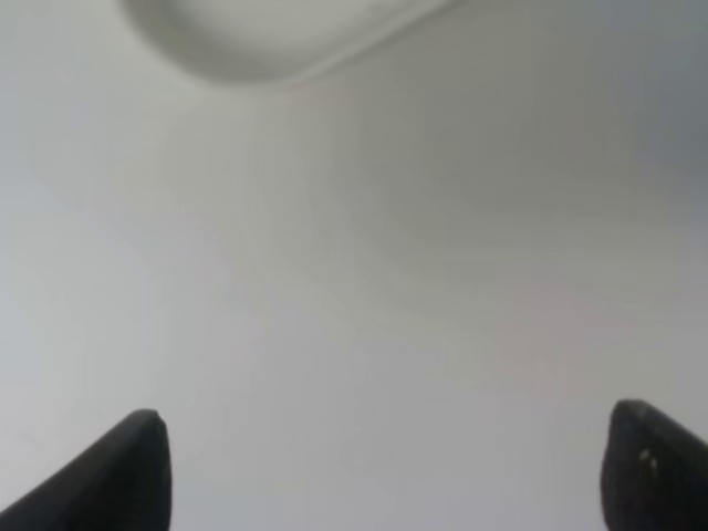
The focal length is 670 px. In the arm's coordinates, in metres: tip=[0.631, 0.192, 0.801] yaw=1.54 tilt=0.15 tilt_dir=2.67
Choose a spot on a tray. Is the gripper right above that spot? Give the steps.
Tray: at (229, 41)
Going straight down, the gripper lands at: (356, 318)
Gap right in the image ~ -0.030 m
Gap up in the image ~ 0.072 m
Image right, in the arm's axes = (cos(yaw), sin(yaw)) = (cos(1.54), sin(1.54)) = (0.031, 1.000)
Image up, in the arm's axes = (-sin(yaw), cos(yaw)) = (-1.000, 0.031)
Move = gap right * image right + gap up * image up = -0.030 * (0.031, 1.000) + 0.072 * (-1.000, 0.031) = (-0.073, -0.028) m
Target = tip + move = (0.631, 0.192) + (-0.073, -0.028) = (0.558, 0.164) m
Distance to move = sqrt((-0.073)**2 + (-0.028)**2) = 0.078 m
Lined up (within 0.02 m)? 0.078 >= 0.02, so no
